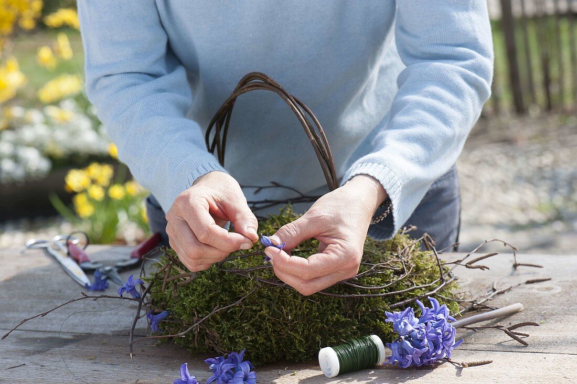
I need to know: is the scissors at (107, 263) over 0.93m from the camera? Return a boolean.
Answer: True
